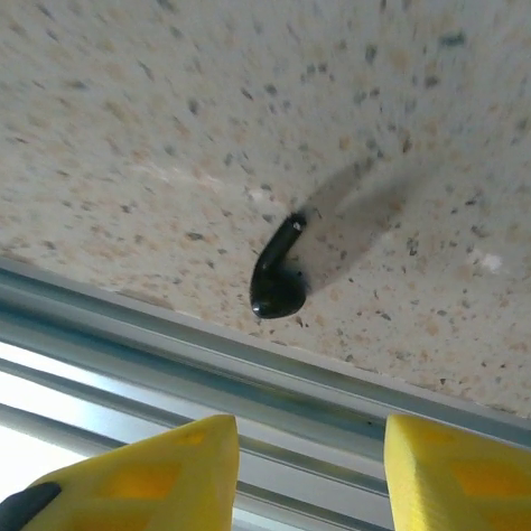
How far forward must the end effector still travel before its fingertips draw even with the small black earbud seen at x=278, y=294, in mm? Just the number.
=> 46
